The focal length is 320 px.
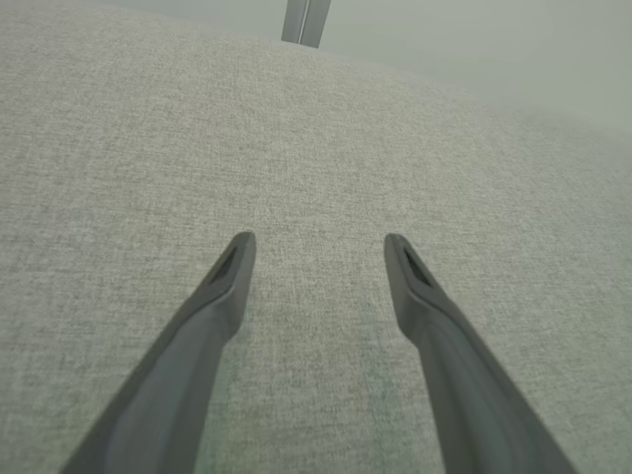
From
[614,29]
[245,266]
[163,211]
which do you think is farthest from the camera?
[614,29]

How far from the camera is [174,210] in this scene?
131 millimetres

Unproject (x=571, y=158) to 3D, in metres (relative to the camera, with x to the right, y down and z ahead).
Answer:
(0.226, -0.069, 0.280)

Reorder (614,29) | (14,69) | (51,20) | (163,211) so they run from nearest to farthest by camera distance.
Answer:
1. (163,211)
2. (14,69)
3. (51,20)
4. (614,29)

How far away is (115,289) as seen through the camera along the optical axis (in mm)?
107

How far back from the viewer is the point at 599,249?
0.645 ft

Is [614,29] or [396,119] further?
[614,29]

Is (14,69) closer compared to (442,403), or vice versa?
(442,403)

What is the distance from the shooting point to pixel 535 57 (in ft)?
2.163

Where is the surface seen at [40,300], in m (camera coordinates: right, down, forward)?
(-0.087, 0.020, 0.098)

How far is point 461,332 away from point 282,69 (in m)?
0.233

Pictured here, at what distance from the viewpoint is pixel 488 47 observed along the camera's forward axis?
0.631m

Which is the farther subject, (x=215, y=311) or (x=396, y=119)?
(x=396, y=119)

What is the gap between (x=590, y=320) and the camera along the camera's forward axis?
0.516 feet

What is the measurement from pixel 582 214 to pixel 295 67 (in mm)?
233

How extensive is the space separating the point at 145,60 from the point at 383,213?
0.181 m

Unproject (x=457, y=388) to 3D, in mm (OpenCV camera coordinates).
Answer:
(27, 29, 62)

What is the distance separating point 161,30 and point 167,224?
0.658 feet

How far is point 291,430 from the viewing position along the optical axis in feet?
0.321

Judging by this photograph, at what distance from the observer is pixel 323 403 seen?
4.12 inches

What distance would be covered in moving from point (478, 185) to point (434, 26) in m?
0.544

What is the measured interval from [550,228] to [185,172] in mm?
209

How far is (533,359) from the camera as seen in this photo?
0.136m
